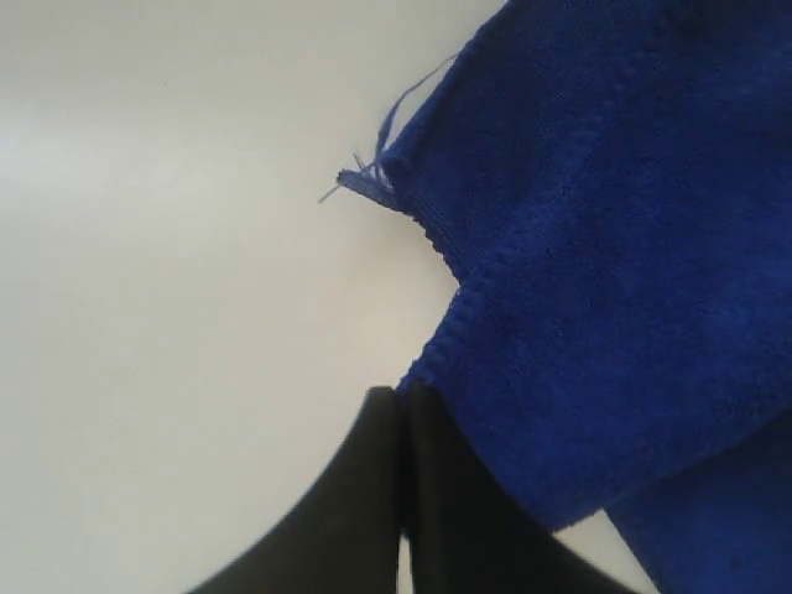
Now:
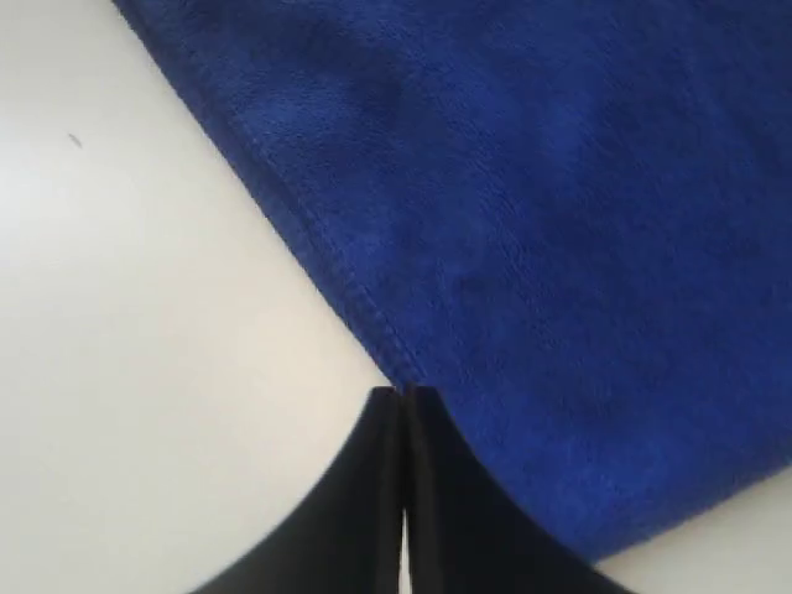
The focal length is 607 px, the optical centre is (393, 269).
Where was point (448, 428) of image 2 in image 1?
on the gripper
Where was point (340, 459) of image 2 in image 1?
on the gripper
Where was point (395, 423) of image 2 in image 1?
on the gripper
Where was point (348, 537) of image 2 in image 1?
on the gripper
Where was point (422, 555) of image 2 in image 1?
on the gripper
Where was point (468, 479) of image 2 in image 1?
on the gripper
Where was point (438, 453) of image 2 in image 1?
on the gripper
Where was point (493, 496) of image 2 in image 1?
on the gripper
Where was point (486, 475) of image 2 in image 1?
on the gripper
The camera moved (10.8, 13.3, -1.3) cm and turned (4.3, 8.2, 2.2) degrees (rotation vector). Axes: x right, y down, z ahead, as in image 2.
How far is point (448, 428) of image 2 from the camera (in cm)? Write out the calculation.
Same point in image 1: it moves with the camera, so can't triangulate
Depth by eye ≈ 9.7 cm
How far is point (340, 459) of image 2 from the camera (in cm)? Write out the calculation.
Same point in image 1: it moves with the camera, so can't triangulate
Depth by eye ≈ 8.8 cm
